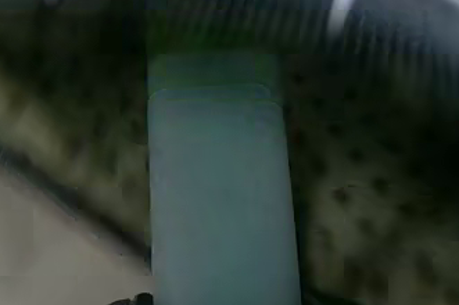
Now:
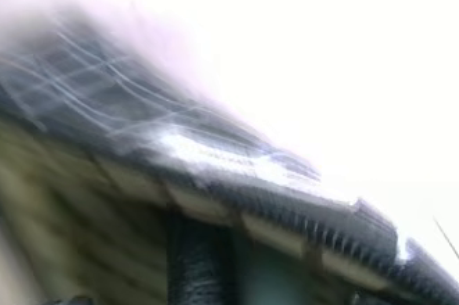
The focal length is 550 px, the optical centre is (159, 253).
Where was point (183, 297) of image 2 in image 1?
moved
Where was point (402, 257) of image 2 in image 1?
moved
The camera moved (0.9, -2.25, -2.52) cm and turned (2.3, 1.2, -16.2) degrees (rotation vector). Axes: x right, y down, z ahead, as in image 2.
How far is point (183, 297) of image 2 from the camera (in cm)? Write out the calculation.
Match in image 1: it moved, so can't triangulate
Depth by eye ≈ 11.3 cm
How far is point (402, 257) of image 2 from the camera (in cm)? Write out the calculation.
Match in image 1: it moved, so can't triangulate
Depth by eye ≈ 8.0 cm
